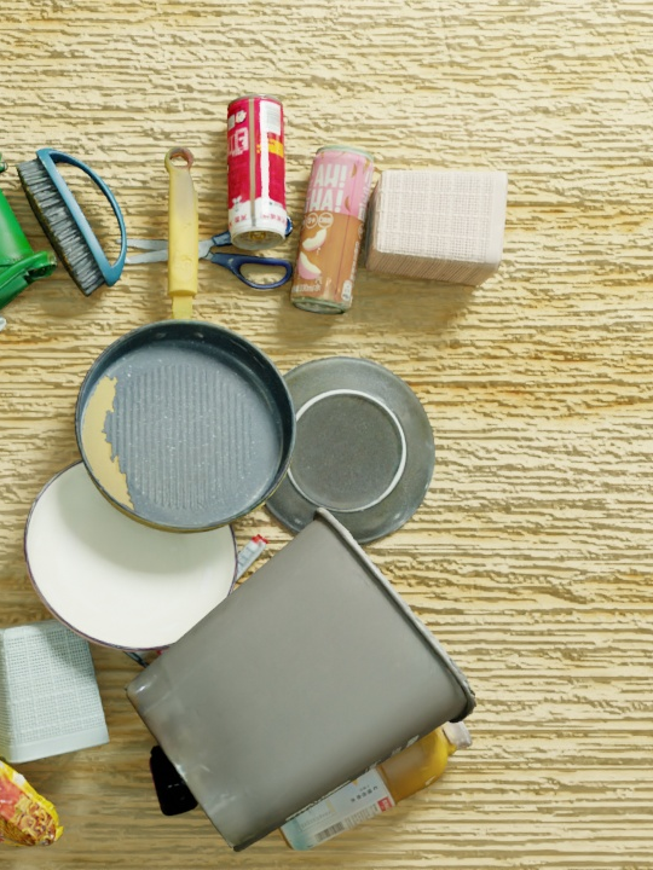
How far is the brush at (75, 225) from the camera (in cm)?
102.5
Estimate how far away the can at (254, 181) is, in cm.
102.0
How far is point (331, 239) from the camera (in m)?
0.995
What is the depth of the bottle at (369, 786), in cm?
99.3
